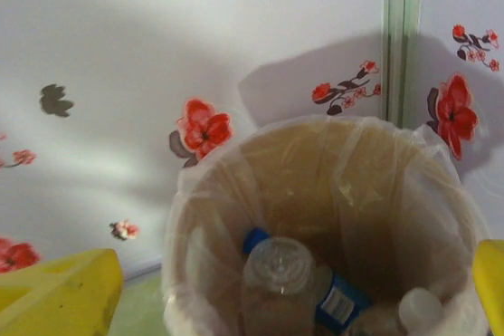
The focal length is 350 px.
how far up or down should you move the gripper, in its own frame, to line up on the bottle at column 278, row 300?
(1) down: 17 centimeters (2) up: 17 centimeters
-> (1) down: 17 centimeters
With 9.1 centimeters more along my pointing direction, would I still be short of the bottle at column 278, row 300?
(1) No (2) Yes
-> (2) Yes
Is the bin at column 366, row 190 further left than the gripper is?
(1) Yes (2) No
-> (2) No
How should I move, left or right, to get my gripper in line with the bottle at column 278, row 300?
(1) left (2) right
-> (1) left
Depth estimate for the bin, please.
(1) 21 centimeters (2) 35 centimeters
-> (2) 35 centimeters
